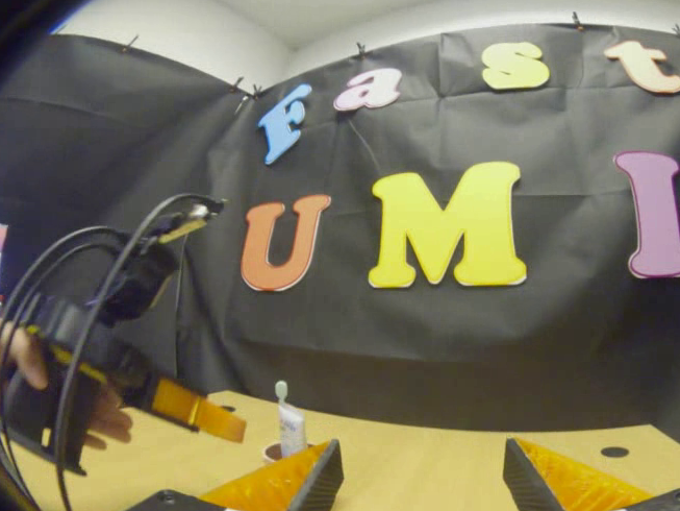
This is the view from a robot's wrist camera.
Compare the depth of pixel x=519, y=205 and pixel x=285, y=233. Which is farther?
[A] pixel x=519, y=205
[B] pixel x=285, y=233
[B] pixel x=285, y=233
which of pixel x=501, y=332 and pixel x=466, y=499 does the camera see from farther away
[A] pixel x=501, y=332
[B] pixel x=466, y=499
[A] pixel x=501, y=332
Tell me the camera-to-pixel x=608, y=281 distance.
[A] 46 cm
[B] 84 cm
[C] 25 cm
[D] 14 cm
[A] 46 cm
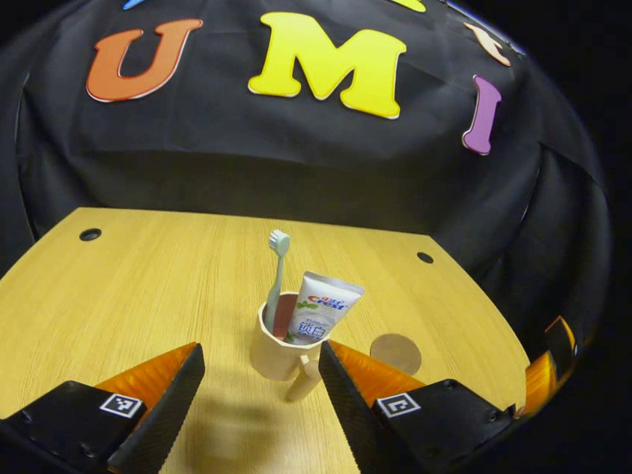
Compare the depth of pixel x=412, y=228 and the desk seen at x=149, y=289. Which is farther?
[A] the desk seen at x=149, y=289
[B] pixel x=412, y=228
[B] pixel x=412, y=228
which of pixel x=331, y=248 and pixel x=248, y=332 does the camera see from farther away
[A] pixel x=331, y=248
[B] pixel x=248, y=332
[A] pixel x=331, y=248
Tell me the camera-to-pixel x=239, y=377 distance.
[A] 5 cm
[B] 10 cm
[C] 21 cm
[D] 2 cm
[C] 21 cm
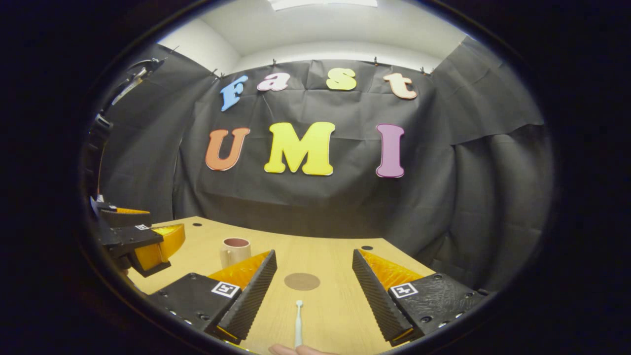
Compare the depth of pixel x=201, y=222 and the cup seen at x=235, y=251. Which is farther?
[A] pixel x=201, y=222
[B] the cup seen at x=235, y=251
[A] pixel x=201, y=222
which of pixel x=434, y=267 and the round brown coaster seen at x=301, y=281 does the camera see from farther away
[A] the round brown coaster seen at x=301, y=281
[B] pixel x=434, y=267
[B] pixel x=434, y=267
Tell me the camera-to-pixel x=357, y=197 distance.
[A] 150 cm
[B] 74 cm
[B] 74 cm
